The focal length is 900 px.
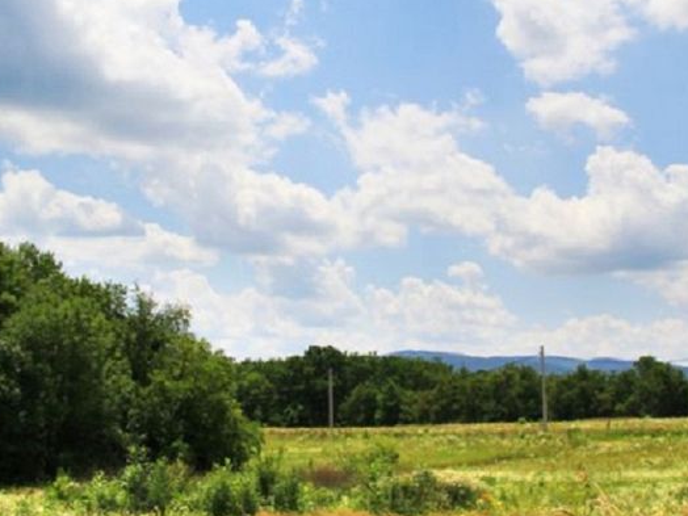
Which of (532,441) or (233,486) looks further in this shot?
(532,441)

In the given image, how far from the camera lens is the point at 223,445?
2032 inches

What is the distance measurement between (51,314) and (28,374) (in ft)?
10.1

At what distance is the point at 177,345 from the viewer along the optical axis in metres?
58.4

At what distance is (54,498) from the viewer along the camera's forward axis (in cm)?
2756

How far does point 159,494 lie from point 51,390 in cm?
2278

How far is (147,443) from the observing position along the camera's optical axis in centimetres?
5104

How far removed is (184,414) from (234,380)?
11.5 feet

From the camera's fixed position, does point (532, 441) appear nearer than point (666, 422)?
Yes

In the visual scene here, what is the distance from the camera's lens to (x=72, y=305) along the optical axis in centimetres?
4631

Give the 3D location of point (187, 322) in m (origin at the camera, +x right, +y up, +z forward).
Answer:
(-11.13, -4.55, 64.54)

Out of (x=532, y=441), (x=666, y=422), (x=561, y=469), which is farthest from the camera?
(x=666, y=422)

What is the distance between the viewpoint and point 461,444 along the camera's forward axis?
65649 mm

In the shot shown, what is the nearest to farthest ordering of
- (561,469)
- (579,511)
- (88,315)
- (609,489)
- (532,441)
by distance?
(579,511) < (609,489) < (561,469) < (88,315) < (532,441)

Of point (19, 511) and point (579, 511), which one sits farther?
point (19, 511)

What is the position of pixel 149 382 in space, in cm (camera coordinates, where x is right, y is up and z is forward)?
(-1212, -775, 5678)

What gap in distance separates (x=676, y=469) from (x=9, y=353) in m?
30.4

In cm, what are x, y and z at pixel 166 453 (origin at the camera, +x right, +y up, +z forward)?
(-972, -1070, 5003)

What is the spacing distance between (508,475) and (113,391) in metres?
23.7

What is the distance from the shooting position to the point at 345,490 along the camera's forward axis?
27978mm

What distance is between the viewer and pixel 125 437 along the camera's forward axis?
49.2m

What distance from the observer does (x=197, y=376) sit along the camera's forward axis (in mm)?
52404

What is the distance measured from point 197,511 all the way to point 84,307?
1129 inches
